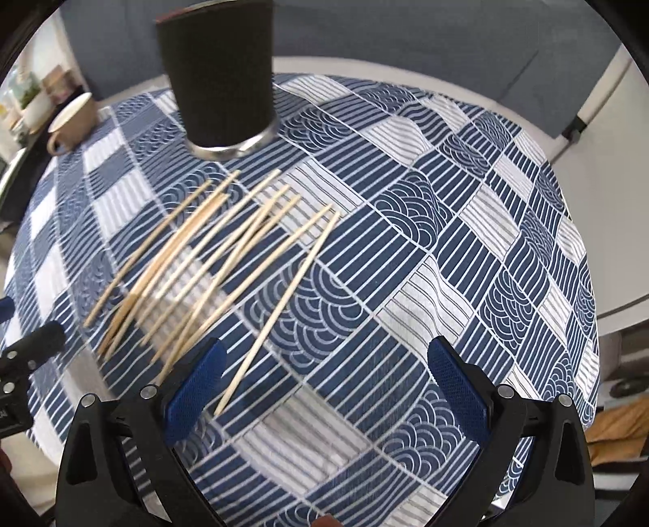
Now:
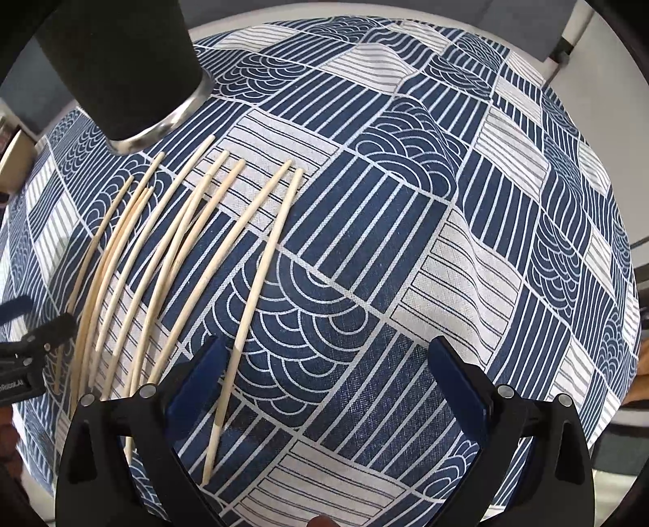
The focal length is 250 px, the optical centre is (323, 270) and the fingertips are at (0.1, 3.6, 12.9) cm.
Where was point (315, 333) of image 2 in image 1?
[328, 315]
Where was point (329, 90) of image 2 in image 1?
[365, 155]
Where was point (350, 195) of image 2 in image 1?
[365, 235]
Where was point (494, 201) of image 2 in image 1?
[463, 255]
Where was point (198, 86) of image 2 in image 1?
[270, 124]
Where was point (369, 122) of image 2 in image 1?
[387, 186]
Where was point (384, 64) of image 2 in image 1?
[408, 140]
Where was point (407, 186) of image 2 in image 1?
[403, 236]
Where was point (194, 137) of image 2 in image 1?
[264, 166]
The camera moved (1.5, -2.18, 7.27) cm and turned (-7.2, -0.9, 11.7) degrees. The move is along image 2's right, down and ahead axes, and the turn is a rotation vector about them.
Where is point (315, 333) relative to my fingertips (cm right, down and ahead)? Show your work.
Same point in image 1: (328, 315)
Lens distortion: small
Without the rotation = (328, 315) rotated by (7.2, 0.9, -11.7) degrees = (338, 281)
Shift in y = 281 - 333 = -52 px
Pixels from centre = 281 - 270 = 11 px
Depth = (focal length · move down - pixels from centre · move ahead) / shift = (250 · (-2.18) - 11 · 7.27) / (-52) = (-545 - 79.97) / (-52) = -624.97 / (-52) = 12.0 cm
Right of the camera = (x - centre x) · depth / focal length = (315 - 323) · 12.0 / 250 = -0.4 cm
Down from the camera = (y - centre y) · depth / focal length = (333 - 270) · 12.0 / 250 = 3.0 cm
Offset = (right, down, depth) - fingertips = (-0.4, 3.0, 12.0) - (0.1, 3.6, 12.9) = (-0.5, -0.6, -0.9) cm
Between the fingers? yes
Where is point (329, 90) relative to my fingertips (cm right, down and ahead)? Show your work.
Same point in image 1: (365, 155)
Lens distortion: too large to triangulate
Depth ≈ 15.7 cm
Right of the camera ≈ 0.5 cm
Down from the camera ≈ -14.0 cm
Offset = (right, down, depth) - fingertips = (0.5, -14.0, 15.7) - (0.1, 3.6, 12.9) = (0.4, -17.6, 2.8) cm
Between the fingers? no
